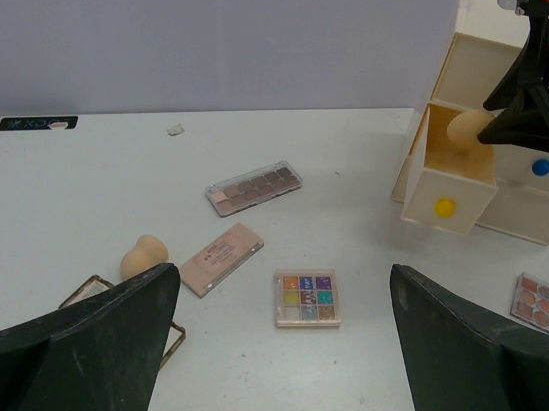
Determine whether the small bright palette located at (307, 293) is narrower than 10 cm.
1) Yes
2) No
1

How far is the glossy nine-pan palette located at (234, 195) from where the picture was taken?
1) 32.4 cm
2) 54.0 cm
2

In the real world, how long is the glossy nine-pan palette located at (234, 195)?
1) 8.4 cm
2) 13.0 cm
2

